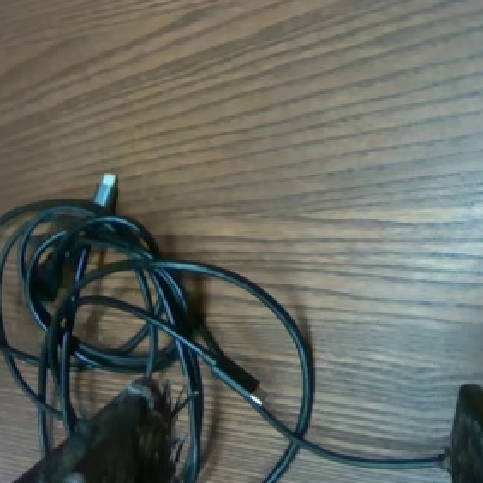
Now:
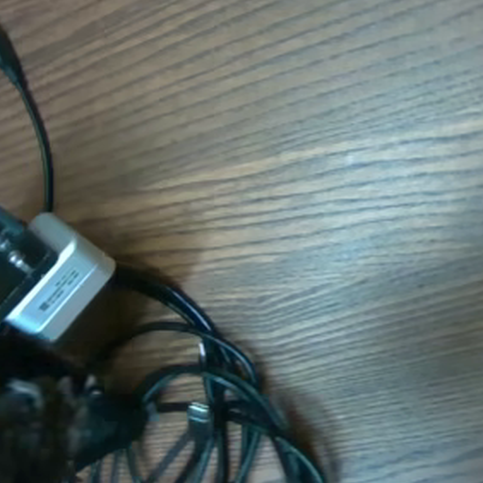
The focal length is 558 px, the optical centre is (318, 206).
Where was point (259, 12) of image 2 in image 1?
[474, 33]
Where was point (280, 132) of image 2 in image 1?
[476, 179]
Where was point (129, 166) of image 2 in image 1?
[294, 188]
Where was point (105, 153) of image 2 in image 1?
[271, 168]
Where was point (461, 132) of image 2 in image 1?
out of view
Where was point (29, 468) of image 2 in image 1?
on the gripper
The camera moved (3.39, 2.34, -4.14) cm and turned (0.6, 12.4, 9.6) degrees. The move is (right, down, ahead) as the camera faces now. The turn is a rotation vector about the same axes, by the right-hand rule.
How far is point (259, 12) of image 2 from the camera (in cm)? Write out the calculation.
In image 1: (474, 33)
Lens distortion: small
Without the rotation = (474, 33) rotated by (-0.6, -12.4, -9.6) degrees = (321, 32)
Parallax in x = 321 - 259 = 62 px
Pixels from centre = 321 - 318 = 3 px
Depth = (focal length · move right - pixels from centre · move ahead) / parallax = (558 · 3.39 - 3 · (-4.14)) / 62 = (1891.62 - (-12.42)) / 62 = 1904.04 / 62 = 30.7 cm
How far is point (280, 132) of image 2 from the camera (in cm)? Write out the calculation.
In image 1: (476, 179)
Lens distortion: small
Without the rotation = (476, 179) rotated by (-0.6, -12.4, -9.6) degrees = (346, 171)
Parallax in x = 346 - 280 = 66 px
Pixels from centre = 346 - 318 = 28 px
Depth = (focal length · move right - pixels from centre · move ahead) / parallax = (558 · 3.39 - 28 · (-4.14)) / 66 = (1891.62 - (-115.92)) / 66 = 2007.54 / 66 = 30.4 cm
